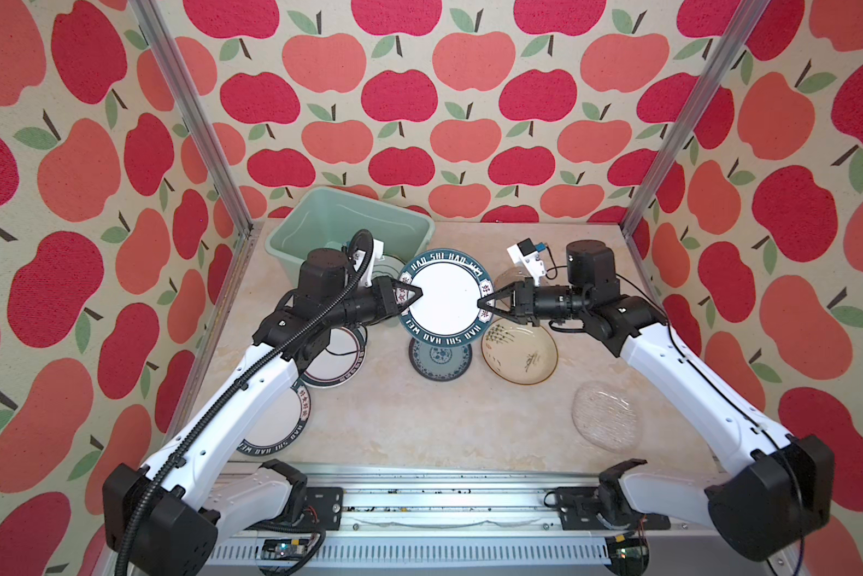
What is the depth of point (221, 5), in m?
0.813
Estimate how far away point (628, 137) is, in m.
1.042
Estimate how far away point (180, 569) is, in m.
0.401
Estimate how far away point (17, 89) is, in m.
0.550
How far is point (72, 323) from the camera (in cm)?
64.5
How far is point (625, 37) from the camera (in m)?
0.871
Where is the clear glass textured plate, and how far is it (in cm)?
(608, 417), 87.0 cm
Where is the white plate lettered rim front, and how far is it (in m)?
(288, 419), 0.846 m
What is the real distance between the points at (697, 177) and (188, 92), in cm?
123.2
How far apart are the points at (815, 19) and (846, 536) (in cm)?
85.8
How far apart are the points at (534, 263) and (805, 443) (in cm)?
39.4
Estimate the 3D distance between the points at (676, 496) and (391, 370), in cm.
57.4
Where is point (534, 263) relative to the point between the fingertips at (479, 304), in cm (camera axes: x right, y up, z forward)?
9.5, 7.4, -1.8
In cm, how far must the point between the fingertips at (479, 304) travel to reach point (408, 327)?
13.6
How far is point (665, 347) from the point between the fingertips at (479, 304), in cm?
29.4
